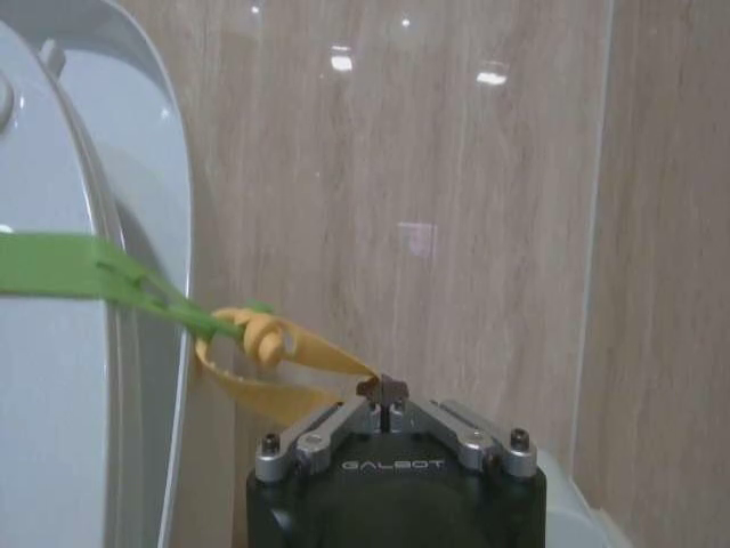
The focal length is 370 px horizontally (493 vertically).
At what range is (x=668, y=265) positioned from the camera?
1.055 ft

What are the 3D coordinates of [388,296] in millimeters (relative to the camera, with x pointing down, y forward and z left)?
(19, 479, -29)

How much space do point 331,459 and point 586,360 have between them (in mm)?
417

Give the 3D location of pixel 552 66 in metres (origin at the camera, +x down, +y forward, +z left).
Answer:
(-0.200, 0.470, -0.238)

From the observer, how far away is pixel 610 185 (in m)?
0.424

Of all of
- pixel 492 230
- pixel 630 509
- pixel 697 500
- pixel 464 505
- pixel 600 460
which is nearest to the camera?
pixel 464 505

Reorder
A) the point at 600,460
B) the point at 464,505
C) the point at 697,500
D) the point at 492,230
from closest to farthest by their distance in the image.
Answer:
1. the point at 464,505
2. the point at 697,500
3. the point at 600,460
4. the point at 492,230

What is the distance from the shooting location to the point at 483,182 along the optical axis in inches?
18.61

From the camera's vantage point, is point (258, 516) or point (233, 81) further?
point (233, 81)

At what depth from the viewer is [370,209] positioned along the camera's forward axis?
0.481 metres

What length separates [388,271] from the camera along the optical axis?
480mm

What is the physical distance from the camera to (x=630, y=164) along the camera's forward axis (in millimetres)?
390

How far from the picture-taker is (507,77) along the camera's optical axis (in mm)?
474

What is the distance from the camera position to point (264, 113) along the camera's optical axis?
0.489m

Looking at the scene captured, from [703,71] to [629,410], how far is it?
0.761ft

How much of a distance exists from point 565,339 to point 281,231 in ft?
1.229

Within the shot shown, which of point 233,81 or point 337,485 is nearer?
point 337,485

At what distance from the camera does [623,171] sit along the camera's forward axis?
1.314 feet

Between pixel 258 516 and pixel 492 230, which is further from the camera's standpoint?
pixel 492 230

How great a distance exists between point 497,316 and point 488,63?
9.57 inches

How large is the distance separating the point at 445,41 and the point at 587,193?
0.231 meters

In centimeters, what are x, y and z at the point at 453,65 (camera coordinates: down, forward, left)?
(-20.4, 47.8, -11.3)

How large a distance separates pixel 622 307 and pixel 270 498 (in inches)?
15.79
